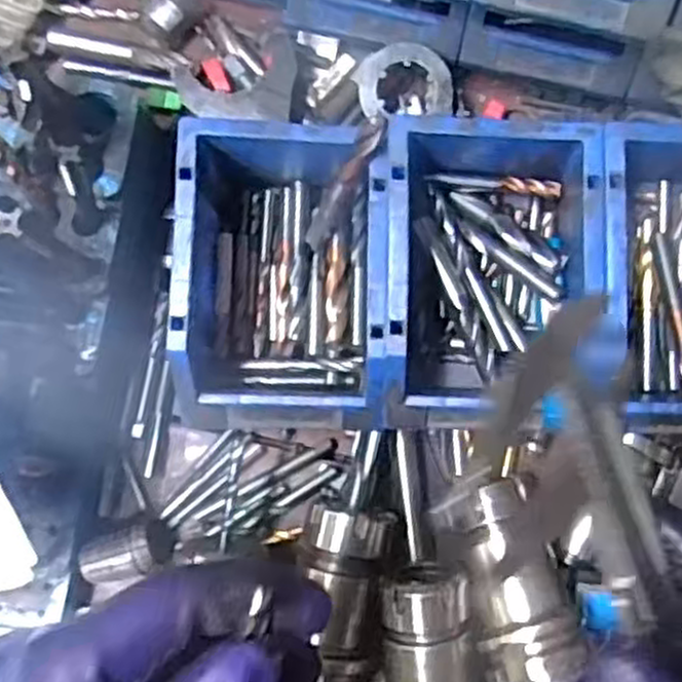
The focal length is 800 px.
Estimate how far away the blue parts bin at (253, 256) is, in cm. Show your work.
Opposite edges: (273, 122), (273, 427)
Real size ≈ 16.4 cm
Size in the image = 427 − 122 = 305 px
Distance = focal length × real size ÷ size in the image = 800 × 16.4 ÷ 305 = 43.0 cm
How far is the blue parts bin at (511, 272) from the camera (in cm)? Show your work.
Opposite edges: (469, 119), (469, 424)
Real size ≈ 15.9 cm
Size in the image = 424 − 119 = 305 px
Distance = focal length × real size ÷ size in the image = 800 × 15.9 ÷ 305 = 41.7 cm
